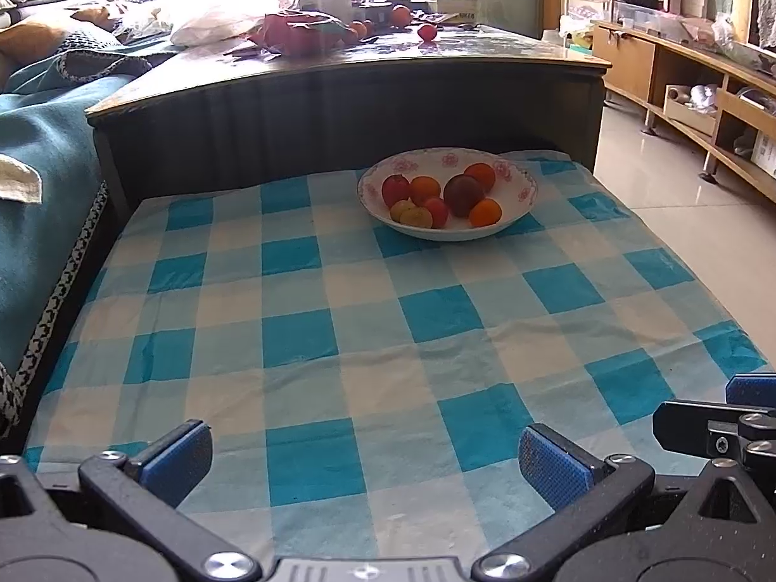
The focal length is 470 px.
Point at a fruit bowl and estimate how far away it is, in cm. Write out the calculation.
Position in the image: (520, 203)
Endpoints: (357, 195), (536, 195)
Apparent size = 536 − 357 = 179 px
Actual size ≈ 17.6 cm
Distance from the camera = focal length × actual size / apparent size = 470 × 17.6 / 179 = 46.2 cm
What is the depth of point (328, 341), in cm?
34.6
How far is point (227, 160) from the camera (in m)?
0.511
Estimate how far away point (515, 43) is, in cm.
58.1
